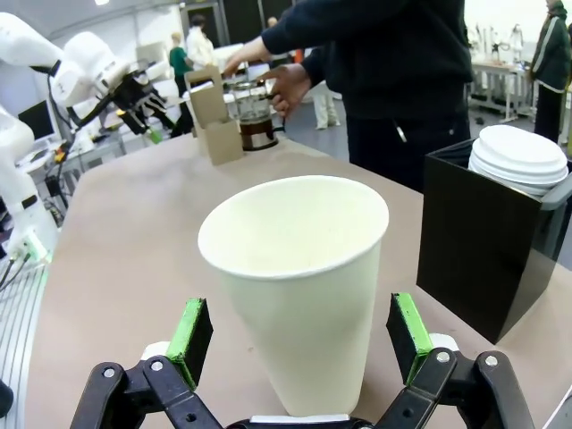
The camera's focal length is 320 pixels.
Prompt: quick check: the black box located at 483,242 or the white paper cup located at 295,278 closer to cam? Tell me briefly.
Response: Should be the white paper cup.

Prompt: quick check: the point at 382,268 or the point at 450,155 closer to cam? Tell me briefly.
Response: Should be the point at 450,155.

Prompt: quick check: the point at 332,315 or the point at 172,250 closer to cam? Tell me briefly.
Response: Should be the point at 332,315.

